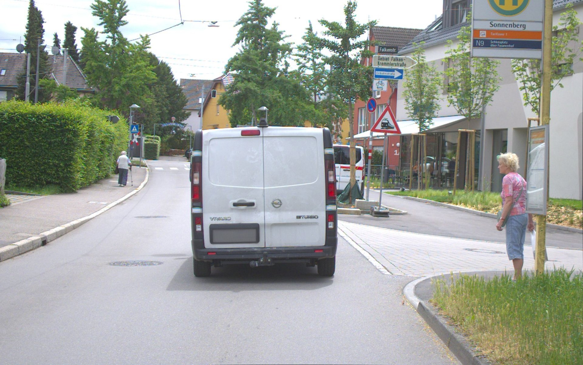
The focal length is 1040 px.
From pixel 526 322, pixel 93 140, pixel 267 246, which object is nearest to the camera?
pixel 526 322

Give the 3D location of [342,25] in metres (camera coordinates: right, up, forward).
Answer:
(1.62, 4.60, 31.42)

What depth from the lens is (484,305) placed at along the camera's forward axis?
9247 millimetres

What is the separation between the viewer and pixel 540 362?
7.04m

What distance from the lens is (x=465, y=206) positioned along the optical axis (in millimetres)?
32339

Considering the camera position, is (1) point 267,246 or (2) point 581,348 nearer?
(2) point 581,348

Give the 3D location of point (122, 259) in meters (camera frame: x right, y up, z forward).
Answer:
(-2.63, -1.27, 16.42)

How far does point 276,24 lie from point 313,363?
7024cm

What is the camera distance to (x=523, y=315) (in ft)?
26.0

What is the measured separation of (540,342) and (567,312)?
956mm

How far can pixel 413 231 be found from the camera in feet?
78.3

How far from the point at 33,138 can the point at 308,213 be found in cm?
2130

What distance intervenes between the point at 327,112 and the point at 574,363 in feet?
230

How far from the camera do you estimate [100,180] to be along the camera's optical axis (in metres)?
38.4

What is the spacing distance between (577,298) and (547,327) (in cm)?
116

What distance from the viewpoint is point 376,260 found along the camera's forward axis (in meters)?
16.2

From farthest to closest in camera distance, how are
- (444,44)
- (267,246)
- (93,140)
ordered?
(444,44) > (93,140) > (267,246)

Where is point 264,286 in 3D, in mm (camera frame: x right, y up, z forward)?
(-315, -1319, 12837)

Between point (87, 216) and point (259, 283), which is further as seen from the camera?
point (87, 216)

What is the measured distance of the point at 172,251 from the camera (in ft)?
58.1

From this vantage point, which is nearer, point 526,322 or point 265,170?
point 526,322

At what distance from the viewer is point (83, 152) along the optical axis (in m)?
33.3

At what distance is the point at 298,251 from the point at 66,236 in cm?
881
